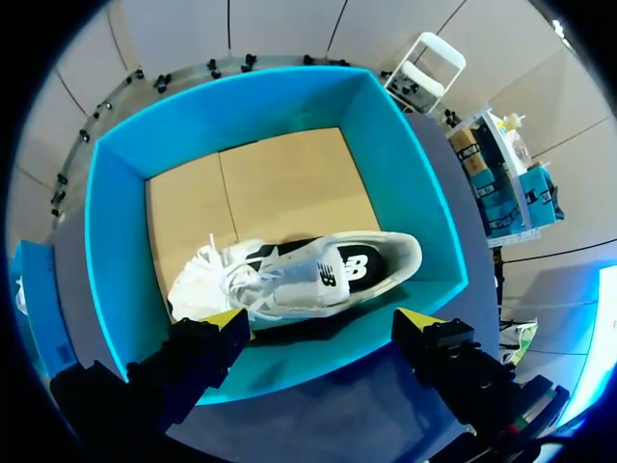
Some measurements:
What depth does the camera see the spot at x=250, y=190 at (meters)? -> Around 0.277 m.
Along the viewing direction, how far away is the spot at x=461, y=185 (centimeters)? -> Around 40.1 cm.
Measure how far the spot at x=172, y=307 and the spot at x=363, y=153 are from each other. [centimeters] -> Around 34.1 cm.
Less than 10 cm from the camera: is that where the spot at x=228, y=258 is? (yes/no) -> No.
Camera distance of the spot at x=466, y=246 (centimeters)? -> Around 37.0 cm.
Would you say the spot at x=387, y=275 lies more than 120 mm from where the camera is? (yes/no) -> Yes.
